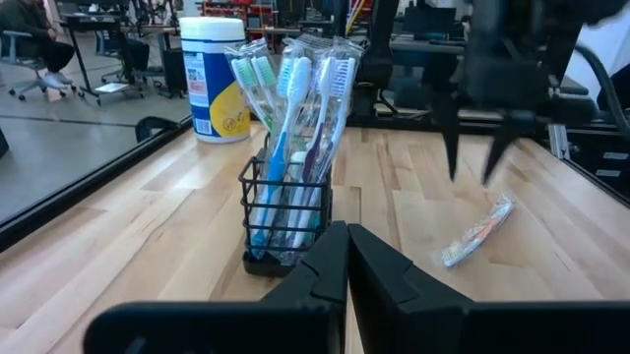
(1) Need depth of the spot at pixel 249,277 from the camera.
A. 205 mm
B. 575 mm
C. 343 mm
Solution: C.
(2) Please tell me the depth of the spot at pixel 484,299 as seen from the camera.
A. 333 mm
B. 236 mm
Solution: A.
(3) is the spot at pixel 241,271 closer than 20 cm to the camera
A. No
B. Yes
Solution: A.
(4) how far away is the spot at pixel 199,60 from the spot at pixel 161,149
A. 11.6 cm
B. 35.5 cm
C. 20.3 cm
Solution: C.
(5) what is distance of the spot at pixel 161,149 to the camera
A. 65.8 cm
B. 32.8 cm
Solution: A.
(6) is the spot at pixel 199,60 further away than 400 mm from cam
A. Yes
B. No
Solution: A.
